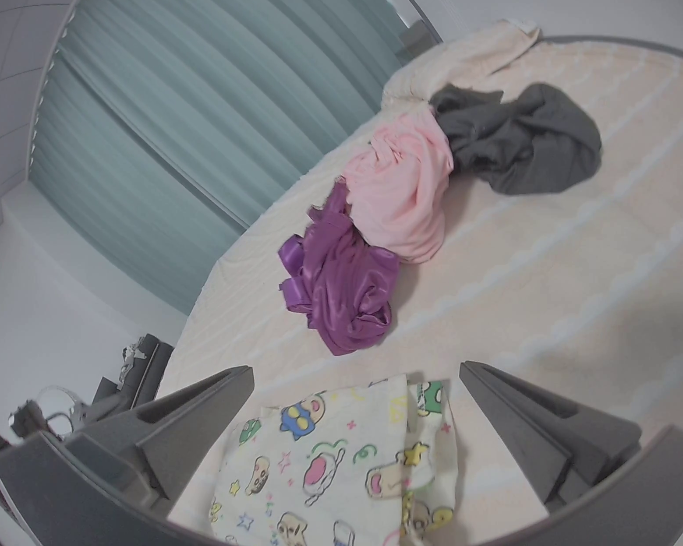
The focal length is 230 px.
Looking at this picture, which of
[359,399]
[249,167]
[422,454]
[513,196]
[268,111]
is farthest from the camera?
[249,167]

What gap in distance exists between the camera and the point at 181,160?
4.227ft

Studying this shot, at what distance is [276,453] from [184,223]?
6.418ft

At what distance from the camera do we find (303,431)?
196mm

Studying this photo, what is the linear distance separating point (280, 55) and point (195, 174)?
3.214ft

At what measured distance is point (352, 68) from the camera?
1.035 m

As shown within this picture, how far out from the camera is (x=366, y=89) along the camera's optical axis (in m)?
1.122

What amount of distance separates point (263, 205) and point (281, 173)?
283mm

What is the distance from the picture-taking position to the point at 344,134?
1.260 m

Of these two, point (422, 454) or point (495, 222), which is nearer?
point (422, 454)

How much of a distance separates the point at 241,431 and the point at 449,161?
0.453m

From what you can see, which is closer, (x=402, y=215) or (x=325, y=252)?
(x=402, y=215)

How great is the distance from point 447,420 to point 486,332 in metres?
0.079

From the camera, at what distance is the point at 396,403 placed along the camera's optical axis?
0.546ft

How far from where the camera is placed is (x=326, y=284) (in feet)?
0.828

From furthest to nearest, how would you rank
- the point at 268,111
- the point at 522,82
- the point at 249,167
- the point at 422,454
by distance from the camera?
1. the point at 249,167
2. the point at 268,111
3. the point at 522,82
4. the point at 422,454

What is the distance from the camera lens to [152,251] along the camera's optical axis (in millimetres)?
1771

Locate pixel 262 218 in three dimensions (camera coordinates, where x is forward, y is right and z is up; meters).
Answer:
(1.225, -0.450, 0.304)

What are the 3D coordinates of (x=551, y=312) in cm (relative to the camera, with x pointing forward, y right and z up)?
(13.7, 16.5, -3.4)

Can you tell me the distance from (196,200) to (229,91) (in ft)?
2.694

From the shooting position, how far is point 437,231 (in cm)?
25.4

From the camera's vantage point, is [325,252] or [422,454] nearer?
[422,454]

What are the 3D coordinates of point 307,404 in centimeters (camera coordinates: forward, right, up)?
(20.7, -3.4, -13.0)
